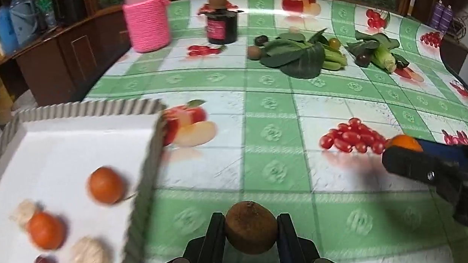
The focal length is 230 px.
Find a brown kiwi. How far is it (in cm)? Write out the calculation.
Position in the image: (250, 227)
Edges: (251, 201), (251, 254)
Span in the image = 254 - 201 = 53 px
True span: about 2.6 cm
Distance from the camera = focal length * true span / span in the image = 230 * 2.6 / 53 = 11.3 cm
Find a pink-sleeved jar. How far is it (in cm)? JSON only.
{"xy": [144, 6], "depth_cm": 29.0}
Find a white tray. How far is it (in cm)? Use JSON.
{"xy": [64, 137], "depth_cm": 20.4}
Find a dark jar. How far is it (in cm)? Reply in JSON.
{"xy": [221, 26], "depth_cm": 34.6}
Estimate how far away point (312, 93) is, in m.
0.277
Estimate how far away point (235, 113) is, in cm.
24.7
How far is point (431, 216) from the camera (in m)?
0.169
